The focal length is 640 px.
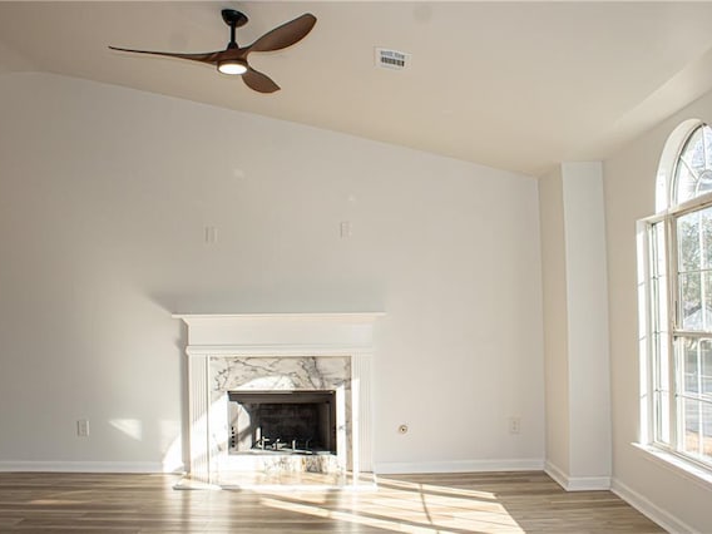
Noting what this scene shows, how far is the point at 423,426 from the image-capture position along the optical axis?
5160 millimetres

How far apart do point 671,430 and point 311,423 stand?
2.61 metres

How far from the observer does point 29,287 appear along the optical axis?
5316mm

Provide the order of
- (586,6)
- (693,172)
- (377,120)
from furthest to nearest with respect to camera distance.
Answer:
(377,120) > (693,172) > (586,6)

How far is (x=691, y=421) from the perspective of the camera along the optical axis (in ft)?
12.3

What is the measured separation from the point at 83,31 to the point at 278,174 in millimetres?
1776

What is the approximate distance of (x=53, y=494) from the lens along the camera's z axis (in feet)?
15.2

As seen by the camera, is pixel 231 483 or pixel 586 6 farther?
pixel 231 483

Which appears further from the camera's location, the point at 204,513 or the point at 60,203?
the point at 60,203

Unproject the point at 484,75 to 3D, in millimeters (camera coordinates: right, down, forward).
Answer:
(715, -1063, 3537)

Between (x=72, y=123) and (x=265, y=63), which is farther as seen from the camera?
(x=72, y=123)

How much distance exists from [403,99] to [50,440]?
3.96 meters

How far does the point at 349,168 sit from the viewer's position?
5.26 metres

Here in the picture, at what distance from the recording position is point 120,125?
17.4 ft

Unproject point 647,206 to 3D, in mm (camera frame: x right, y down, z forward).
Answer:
(1846, -385, 4034)

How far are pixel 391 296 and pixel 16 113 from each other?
11.5ft

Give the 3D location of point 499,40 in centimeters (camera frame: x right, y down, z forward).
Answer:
(70, -110, 310)

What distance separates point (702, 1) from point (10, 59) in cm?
481

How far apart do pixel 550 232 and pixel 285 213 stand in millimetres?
2141

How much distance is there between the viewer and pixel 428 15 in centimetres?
298

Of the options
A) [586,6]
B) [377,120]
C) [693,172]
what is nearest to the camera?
[586,6]

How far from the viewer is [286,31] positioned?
2.94 meters

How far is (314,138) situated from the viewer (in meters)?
5.27
